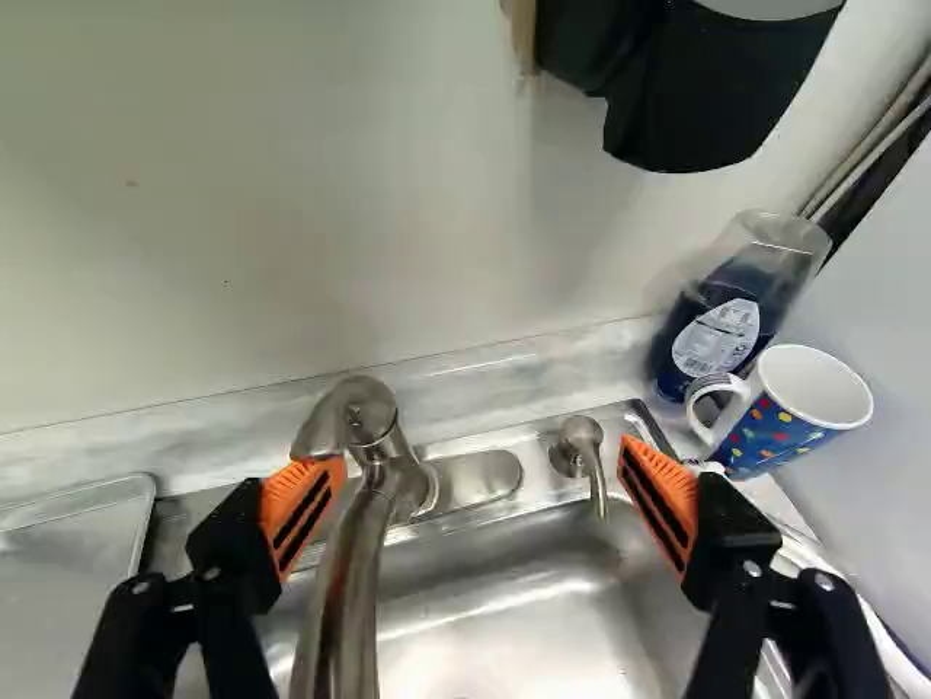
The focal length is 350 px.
Input: Seen from the camera, does the faucet at [328, 648] have to move closer or farther to get over to the bottle at [729, 312]?
Output: farther
Input: which direction does the faucet at [328, 648] need to be dragged to reach the bottle at [729, 312], right or left?
Output: right
Input: To place the cup at [800, 396] at the faucet at [328, 648], would a person move it down or up in the picture?
Output: down
